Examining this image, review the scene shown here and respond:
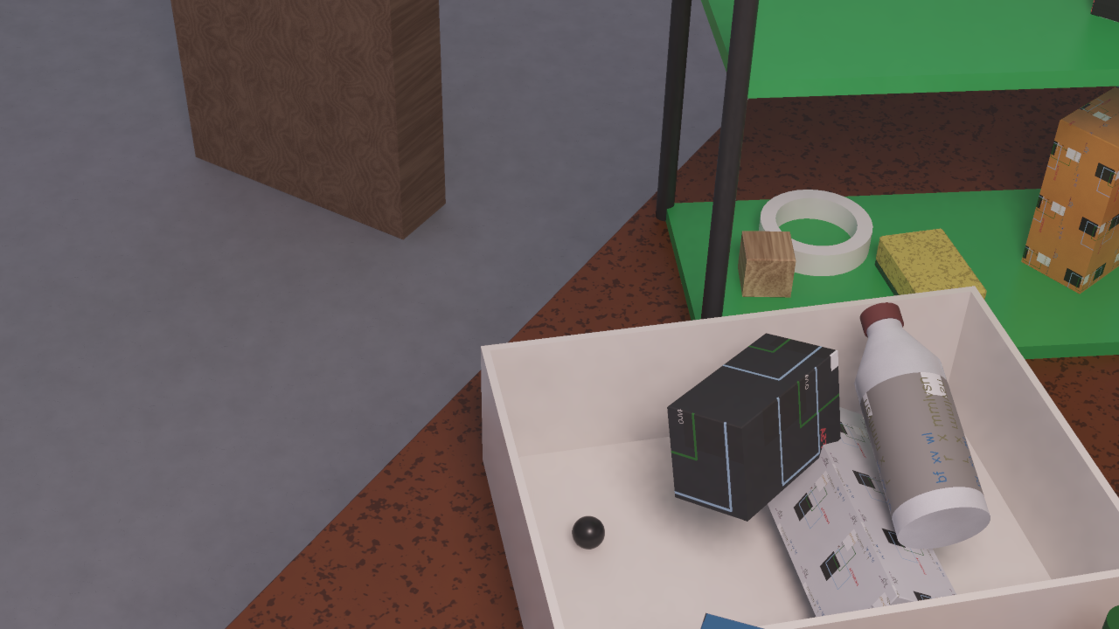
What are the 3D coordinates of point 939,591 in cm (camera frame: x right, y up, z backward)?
(25.8, -18.8, -102.0)

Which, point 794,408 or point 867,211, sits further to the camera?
point 867,211

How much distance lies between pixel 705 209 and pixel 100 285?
5.454 feet

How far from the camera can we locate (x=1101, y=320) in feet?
4.386

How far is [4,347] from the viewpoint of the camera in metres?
2.648

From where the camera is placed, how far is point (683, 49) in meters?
1.344

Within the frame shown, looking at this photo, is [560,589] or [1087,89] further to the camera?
[1087,89]

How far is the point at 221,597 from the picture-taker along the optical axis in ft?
7.305

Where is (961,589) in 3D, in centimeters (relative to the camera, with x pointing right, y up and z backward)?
(29.7, -20.3, -111.0)

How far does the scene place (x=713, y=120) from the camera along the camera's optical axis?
3270 mm

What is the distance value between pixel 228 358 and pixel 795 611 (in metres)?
1.725

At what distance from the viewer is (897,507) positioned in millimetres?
1023

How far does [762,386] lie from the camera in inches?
41.12

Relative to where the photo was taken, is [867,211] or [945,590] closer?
[945,590]

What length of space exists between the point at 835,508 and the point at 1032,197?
0.561m

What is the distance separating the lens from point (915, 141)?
1583 millimetres

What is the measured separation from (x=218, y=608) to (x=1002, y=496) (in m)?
1.364
